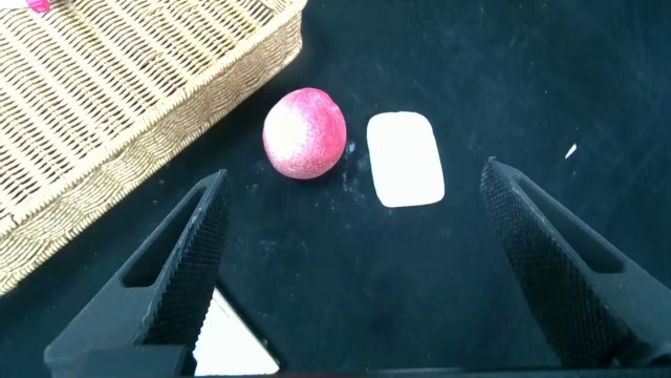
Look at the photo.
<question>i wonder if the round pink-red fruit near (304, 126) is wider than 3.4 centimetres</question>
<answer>yes</answer>
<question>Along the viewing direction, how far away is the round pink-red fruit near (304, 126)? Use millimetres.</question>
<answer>approximately 247 millimetres</answer>
